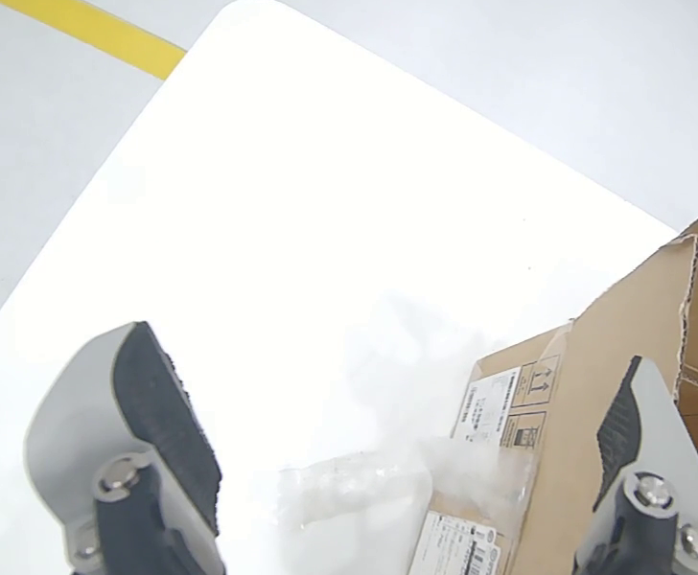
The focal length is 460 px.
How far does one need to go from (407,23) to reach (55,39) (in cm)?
87.7

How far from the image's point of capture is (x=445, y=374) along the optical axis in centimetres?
41.9

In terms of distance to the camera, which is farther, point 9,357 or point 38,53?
point 38,53

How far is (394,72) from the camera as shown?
1.669ft

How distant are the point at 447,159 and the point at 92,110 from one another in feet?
3.088

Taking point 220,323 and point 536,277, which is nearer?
point 220,323

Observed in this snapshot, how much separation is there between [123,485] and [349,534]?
0.331m

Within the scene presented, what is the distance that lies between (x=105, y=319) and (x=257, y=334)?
0.120 m

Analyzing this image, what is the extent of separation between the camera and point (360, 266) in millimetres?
438

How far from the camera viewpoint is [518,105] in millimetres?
1334

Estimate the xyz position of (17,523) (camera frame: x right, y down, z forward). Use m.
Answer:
(-0.246, 0.173, 0.333)

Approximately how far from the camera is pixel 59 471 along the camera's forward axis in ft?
0.287

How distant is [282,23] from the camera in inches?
19.81

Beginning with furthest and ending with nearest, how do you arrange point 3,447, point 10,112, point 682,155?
point 682,155
point 10,112
point 3,447

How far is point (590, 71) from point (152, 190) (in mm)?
1494

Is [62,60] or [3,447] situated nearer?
[3,447]

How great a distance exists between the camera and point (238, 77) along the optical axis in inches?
18.76

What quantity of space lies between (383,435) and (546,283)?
236 mm

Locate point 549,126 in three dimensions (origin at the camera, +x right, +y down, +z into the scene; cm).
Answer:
(58.9, -47.7, 133.8)

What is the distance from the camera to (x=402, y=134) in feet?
1.601

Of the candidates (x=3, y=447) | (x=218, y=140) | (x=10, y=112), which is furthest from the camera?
(x=10, y=112)

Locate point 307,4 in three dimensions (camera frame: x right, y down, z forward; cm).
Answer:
(-10.9, -74.7, 129.2)

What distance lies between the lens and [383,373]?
41.0 centimetres
